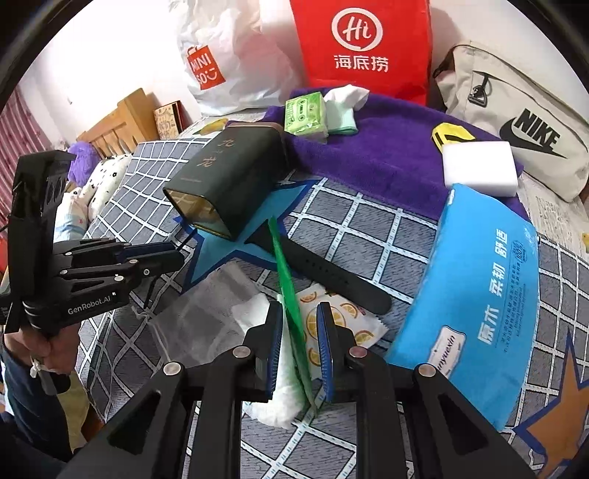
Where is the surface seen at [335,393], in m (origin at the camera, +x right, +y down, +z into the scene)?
(0.012, 0.047, 0.064)

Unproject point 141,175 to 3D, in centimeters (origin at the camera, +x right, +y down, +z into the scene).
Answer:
(-30.2, -14.4, 34.1)

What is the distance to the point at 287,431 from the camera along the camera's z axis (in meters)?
0.116

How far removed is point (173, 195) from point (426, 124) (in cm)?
35.8

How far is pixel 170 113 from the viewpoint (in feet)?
2.049

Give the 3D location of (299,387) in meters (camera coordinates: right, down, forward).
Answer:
(0.000, 0.080, 0.116)

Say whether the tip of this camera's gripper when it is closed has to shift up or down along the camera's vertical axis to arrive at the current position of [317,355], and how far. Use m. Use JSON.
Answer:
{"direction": "down", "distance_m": 0.032}

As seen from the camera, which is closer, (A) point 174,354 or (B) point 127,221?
(A) point 174,354

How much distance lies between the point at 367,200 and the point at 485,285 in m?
0.142

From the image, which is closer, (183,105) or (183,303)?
(183,303)

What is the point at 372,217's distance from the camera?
0.202 meters

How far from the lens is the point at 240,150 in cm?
19.3

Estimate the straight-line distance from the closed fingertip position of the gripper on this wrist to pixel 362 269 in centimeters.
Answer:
7.1

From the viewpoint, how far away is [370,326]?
0.147 metres

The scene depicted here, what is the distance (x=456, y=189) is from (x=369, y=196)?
9.2 cm

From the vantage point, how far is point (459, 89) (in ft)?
0.735

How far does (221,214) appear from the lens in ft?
0.594

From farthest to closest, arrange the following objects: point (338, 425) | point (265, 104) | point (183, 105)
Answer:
point (183, 105) > point (265, 104) > point (338, 425)

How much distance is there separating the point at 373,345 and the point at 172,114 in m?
0.908

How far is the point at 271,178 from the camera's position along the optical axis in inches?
9.01

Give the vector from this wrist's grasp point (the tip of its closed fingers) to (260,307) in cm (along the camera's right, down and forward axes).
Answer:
(-2.8, 0.3, 2.4)

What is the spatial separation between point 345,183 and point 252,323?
16.2cm

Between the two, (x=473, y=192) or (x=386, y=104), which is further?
(x=386, y=104)

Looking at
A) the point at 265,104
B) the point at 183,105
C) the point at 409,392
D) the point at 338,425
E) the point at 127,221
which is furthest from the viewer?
the point at 183,105

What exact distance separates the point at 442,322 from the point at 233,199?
17.9cm

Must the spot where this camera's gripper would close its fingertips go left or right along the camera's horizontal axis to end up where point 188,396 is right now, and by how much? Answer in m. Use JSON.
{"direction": "left", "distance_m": 0.040}

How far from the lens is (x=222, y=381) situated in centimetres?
6.0
